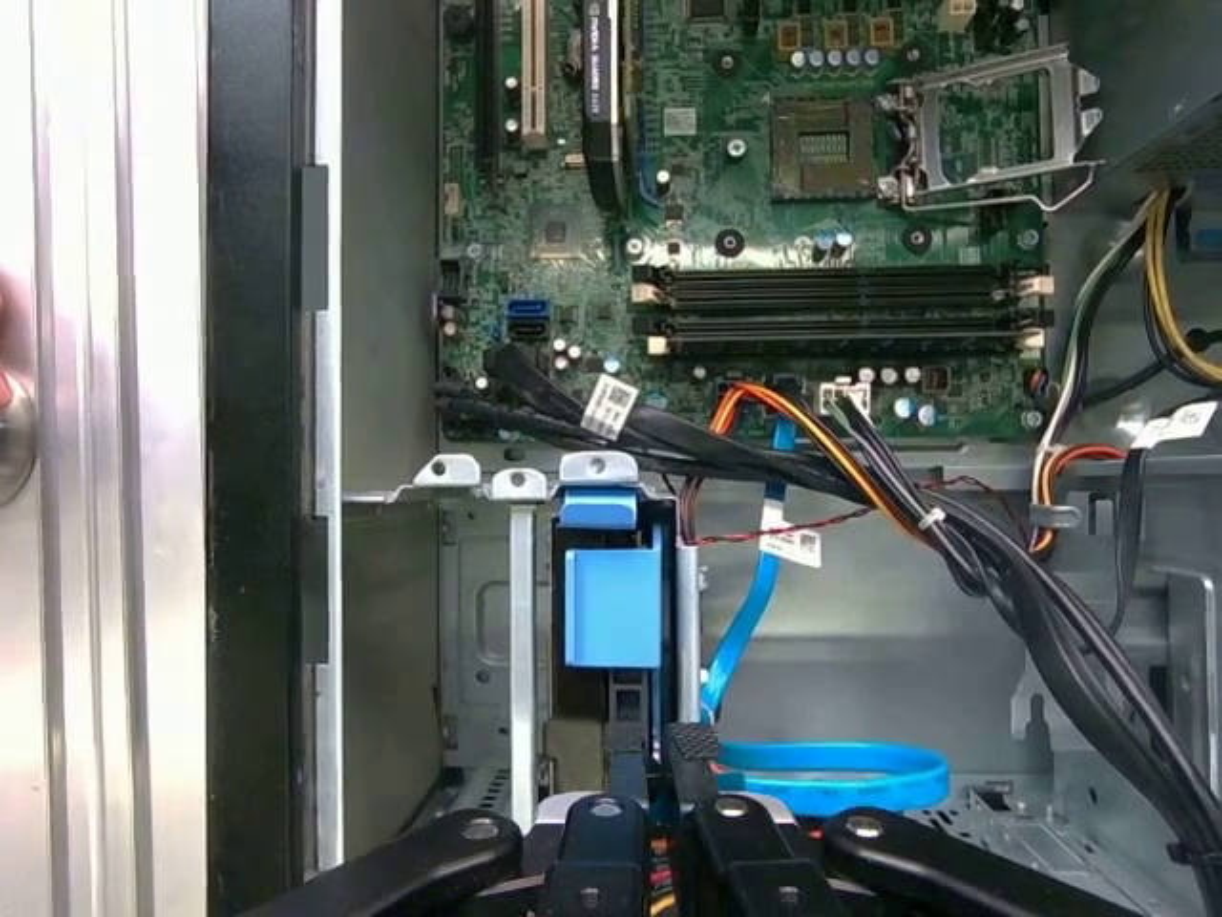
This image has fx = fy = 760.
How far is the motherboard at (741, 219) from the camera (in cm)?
31.0
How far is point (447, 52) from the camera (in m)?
0.32
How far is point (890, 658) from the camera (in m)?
0.32
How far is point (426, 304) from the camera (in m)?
0.30
